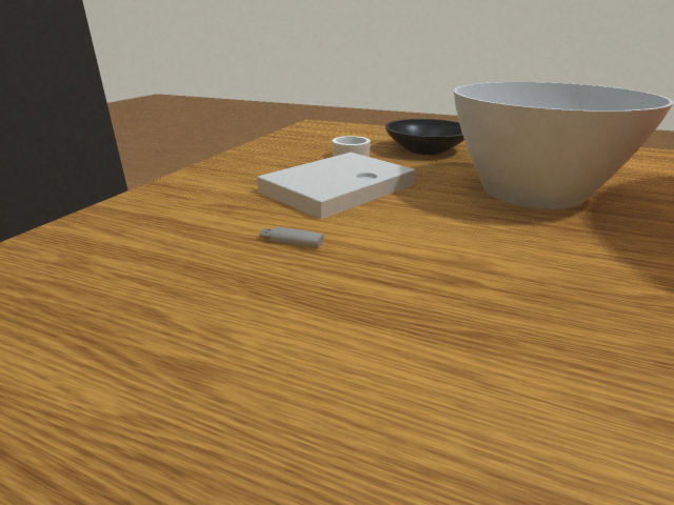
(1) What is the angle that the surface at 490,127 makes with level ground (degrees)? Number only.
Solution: 70
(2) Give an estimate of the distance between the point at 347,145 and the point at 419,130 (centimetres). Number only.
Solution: 10
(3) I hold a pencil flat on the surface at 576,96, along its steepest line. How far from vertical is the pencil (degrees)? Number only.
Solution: 15
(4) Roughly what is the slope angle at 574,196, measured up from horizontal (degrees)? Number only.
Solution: 60
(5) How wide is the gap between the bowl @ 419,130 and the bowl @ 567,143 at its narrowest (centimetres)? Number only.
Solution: 4
